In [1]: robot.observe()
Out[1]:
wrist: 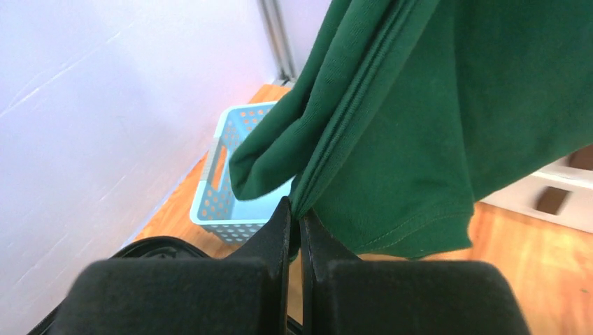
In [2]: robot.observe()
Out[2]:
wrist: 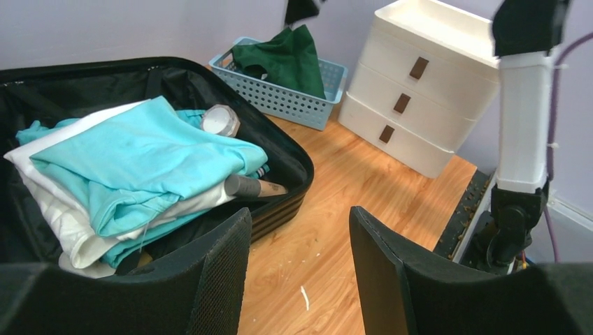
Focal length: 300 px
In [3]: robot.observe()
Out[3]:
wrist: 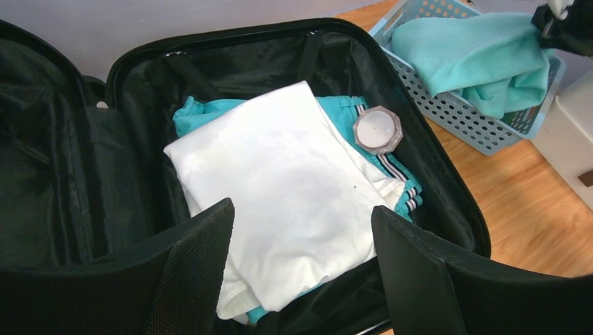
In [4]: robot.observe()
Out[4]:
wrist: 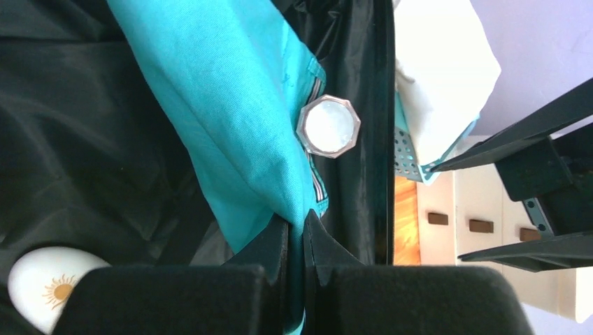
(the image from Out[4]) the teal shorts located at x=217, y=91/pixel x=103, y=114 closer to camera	the teal shorts located at x=217, y=91
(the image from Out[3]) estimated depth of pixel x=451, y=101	46.4 centimeters
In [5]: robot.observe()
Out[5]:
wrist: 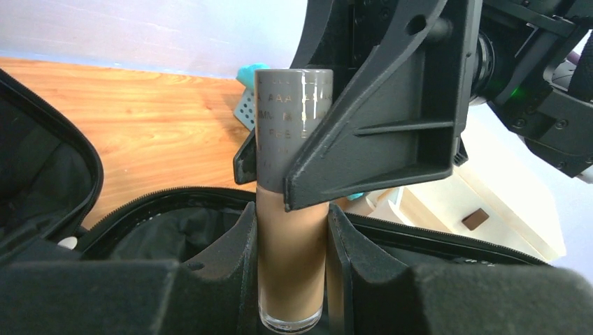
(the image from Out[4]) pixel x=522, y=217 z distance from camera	47.0 centimeters
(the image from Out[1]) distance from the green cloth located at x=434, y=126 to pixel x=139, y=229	46.8 centimeters
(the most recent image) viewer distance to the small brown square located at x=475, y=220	48.3 centimeters
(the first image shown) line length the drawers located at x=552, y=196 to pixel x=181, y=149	51.5 centimeters
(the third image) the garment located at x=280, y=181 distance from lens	36.9 centimeters
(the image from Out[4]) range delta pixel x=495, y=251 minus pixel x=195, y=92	7.9 centimeters
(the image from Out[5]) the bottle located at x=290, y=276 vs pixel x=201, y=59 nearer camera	the bottle located at x=290, y=276
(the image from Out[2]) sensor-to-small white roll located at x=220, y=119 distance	52.9 centimeters
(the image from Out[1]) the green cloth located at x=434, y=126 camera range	15.9 centimeters
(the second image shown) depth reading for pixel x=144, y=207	32.1 centimeters
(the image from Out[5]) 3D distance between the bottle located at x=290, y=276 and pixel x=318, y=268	1.3 centimeters
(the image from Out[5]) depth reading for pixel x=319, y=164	10.9 centimeters
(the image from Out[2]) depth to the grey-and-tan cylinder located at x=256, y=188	43.8 centimeters
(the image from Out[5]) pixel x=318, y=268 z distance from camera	12.8 centimeters
